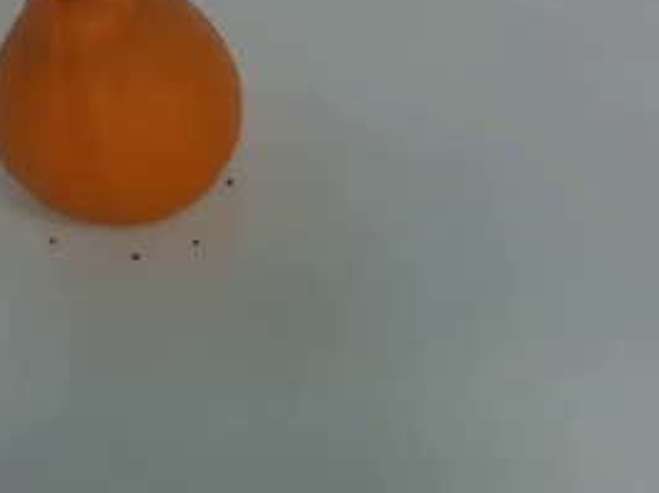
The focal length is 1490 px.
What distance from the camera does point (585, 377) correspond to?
0.462m

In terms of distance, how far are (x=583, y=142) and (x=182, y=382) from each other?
0.567ft

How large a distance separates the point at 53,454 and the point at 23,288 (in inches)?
2.70

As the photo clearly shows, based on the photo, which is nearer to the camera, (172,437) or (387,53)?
(172,437)

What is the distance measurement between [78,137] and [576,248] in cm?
16.6

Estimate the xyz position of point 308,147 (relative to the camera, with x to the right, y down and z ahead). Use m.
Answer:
(-0.008, -0.035, 0.531)

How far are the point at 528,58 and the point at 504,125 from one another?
38mm

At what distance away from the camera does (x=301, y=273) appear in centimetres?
48.9

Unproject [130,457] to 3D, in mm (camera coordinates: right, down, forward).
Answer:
(-59, 62, 436)

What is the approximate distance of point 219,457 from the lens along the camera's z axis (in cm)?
43.7

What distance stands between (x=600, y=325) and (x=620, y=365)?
0.054 ft

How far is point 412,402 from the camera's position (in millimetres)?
454

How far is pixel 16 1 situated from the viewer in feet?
1.918

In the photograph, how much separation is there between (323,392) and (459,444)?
1.73 inches

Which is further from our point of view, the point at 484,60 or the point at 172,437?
the point at 484,60

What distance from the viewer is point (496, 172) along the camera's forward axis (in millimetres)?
524

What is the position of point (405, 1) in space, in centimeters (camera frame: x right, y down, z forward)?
(2.8, -9.4, 58.9)

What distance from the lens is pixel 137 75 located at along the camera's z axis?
0.451 meters

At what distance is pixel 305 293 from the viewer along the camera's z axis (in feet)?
1.585

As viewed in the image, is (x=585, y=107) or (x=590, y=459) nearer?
(x=590, y=459)

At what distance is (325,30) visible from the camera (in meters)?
0.575
